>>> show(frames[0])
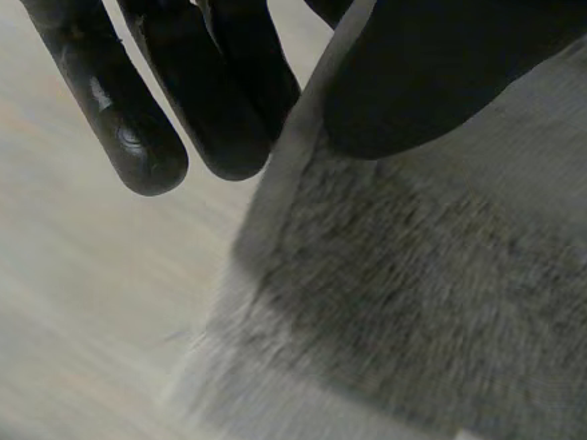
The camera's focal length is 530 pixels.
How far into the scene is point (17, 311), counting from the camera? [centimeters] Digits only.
53.4

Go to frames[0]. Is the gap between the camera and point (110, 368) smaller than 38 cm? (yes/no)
no

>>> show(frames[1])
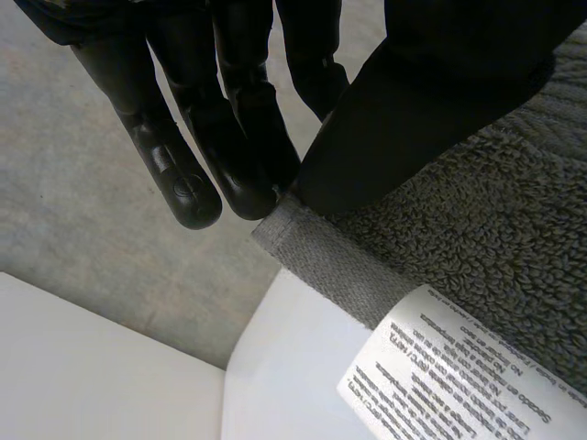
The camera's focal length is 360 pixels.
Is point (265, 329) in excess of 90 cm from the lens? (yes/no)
no

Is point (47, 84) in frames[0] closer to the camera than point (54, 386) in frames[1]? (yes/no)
no

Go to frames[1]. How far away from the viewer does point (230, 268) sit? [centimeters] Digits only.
54.7

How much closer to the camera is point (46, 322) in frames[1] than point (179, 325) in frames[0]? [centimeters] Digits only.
10.7

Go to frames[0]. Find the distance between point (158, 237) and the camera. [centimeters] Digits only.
54.6

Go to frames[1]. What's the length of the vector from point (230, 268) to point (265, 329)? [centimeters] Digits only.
12.0

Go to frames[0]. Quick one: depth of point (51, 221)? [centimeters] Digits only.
52.8

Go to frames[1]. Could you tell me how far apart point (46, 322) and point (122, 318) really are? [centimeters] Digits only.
10.3

